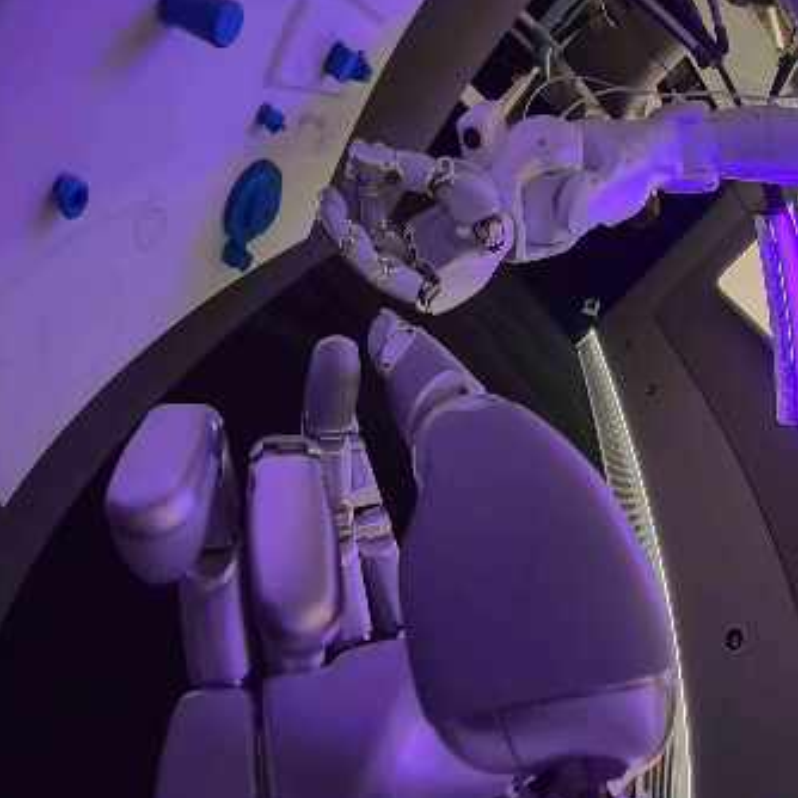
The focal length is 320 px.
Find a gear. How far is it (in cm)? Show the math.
Location: (249, 197)
Edge pixels: (253, 163), (253, 237)
Size in pixels = 237 − 163 = 74 px
Real size ≈ 4.9 cm
Distance = focal length × real size ÷ size in pixels = 320 × 4.9 ÷ 74 = 21.2 cm
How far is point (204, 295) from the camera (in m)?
0.23
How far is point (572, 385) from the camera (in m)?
2.37
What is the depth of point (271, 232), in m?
0.29
